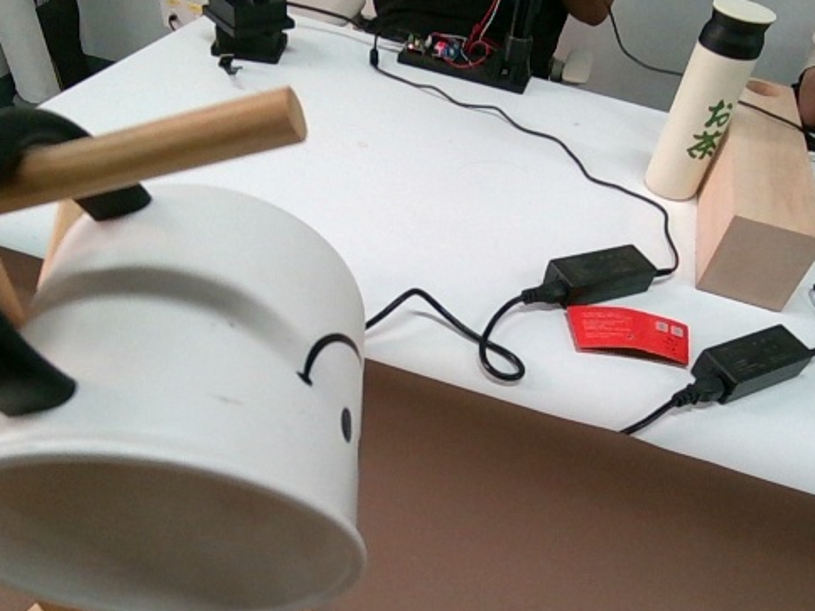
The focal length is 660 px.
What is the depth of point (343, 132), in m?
0.815
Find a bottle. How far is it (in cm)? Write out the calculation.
Location: (733, 34)
Opposite edges: (679, 87), (733, 110)
Size in the image = sqrt((733 - 679)^2 + (110 - 87)^2) = 59 px
True size ≈ 6.7 cm
Distance from the camera = focal length * true size / size in the image = 660 * 6.7 / 59 = 74.9 cm
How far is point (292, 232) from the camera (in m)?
0.173
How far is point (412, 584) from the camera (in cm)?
41.6
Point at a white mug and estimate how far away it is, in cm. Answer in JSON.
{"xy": [186, 493], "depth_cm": 17.4}
